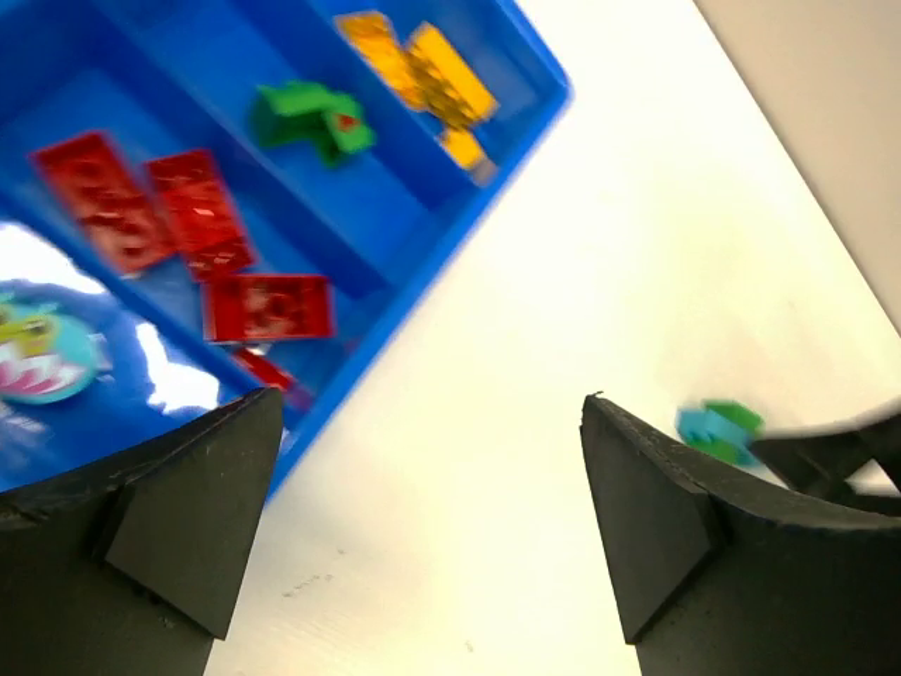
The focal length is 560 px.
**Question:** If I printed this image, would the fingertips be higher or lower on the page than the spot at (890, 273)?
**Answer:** In the image, the fingertips appear lower than the spot at (890, 273).

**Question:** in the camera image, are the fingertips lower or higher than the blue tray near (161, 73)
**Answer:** The fingertips are lower in the camera image.

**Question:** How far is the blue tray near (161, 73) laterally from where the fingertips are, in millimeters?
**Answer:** 124 millimeters to the left, roughly.

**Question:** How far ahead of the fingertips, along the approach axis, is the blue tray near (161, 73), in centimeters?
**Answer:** About 16.4 centimeters along the axis.

